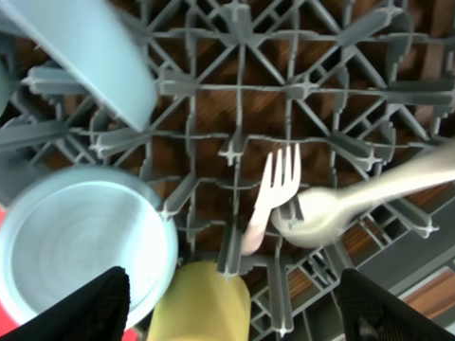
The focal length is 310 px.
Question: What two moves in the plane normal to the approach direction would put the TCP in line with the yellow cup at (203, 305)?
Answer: Just 2.2 centimetres left and 10.8 centimetres down.

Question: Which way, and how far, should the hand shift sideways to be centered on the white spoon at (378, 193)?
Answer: About 10.8 centimetres right.

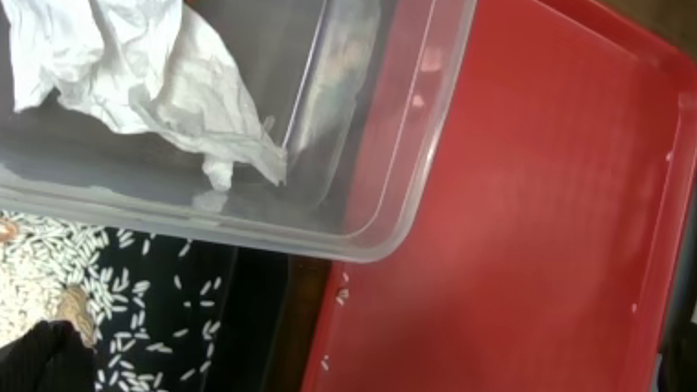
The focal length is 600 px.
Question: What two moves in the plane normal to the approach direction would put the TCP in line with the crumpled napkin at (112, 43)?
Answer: Just 9.6 centimetres left and 1.0 centimetres up.

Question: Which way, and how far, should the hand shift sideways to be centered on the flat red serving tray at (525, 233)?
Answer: About 9.6 centimetres right.

